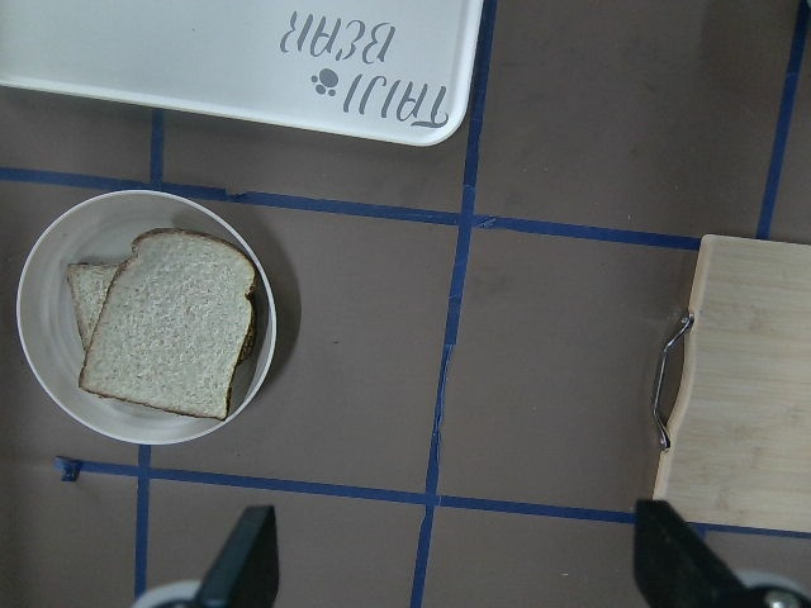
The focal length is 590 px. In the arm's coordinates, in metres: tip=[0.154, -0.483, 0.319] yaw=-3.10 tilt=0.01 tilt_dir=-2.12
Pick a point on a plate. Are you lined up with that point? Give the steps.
Plate: pixel (94, 233)
Going straight down, the gripper lands at: (421, 335)
Gap right in the image ≈ -0.251 m
Gap up in the image ≈ 0.087 m
Image right, in the arm's axes = (cos(yaw), sin(yaw)) = (cos(-3.10), sin(-3.10)) = (-0.999, -0.042)
Image up, in the arm's axes = (-sin(yaw), cos(yaw)) = (0.042, -0.999)
Move = gap right × image right + gap up × image up = -0.251 × (-0.999, -0.042) + 0.087 × (0.042, -0.999) = (0.254, -0.076) m
New position = tip + move = (0.154, -0.483) + (0.254, -0.076) = (0.408, -0.559) m
Distance to move = √(0.254² + (-0.076)²) = 0.265 m
Lined up (within 0.02 m)? 0.265 ≥ 0.02, so no
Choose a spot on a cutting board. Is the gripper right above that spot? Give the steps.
Cutting board: pixel (736, 468)
Going straight down, the gripper lands at: (421, 335)
Gap right in the image ≈ 0.255 m
Gap up in the image ≈ -0.114 m
Image right, in the arm's axes = (cos(yaw), sin(yaw)) = (cos(-3.10), sin(-3.10)) = (-0.999, -0.042)
Image up, in the arm's axes = (-sin(yaw), cos(yaw)) = (0.042, -0.999)
Move = gap right × image right + gap up × image up = 0.255 × (-0.999, -0.042) + (-0.114) × (0.042, -0.999) = (-0.260, 0.103) m
New position = tip + move = (0.154, -0.483) + (-0.260, 0.103) = (-0.106, -0.380) m
Distance to move = √((-0.260)² + 0.103²) = 0.280 m
Lined up (within 0.02 m)? 0.280 ≥ 0.02, so no
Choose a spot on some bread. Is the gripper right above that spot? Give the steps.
Bread: pixel (172, 332)
Going straight down, the gripper lands at: (421, 335)
Gap right in the image ≈ -0.182 m
Gap up in the image ≈ 0.015 m
Image right, in the arm's axes = (cos(yaw), sin(yaw)) = (cos(-3.10), sin(-3.10)) = (-0.999, -0.042)
Image up, in the arm's axes = (-sin(yaw), cos(yaw)) = (0.042, -0.999)
Move = gap right × image right + gap up × image up = -0.182 × (-0.999, -0.042) + 0.015 × (0.042, -0.999) = (0.182, -0.007) m
New position = tip + move = (0.154, -0.483) + (0.182, -0.007) = (0.336, -0.490) m
Distance to move = √(0.182² + (-0.007)²) = 0.182 m
Lined up (within 0.02 m)? 0.182 ≥ 0.02, so no
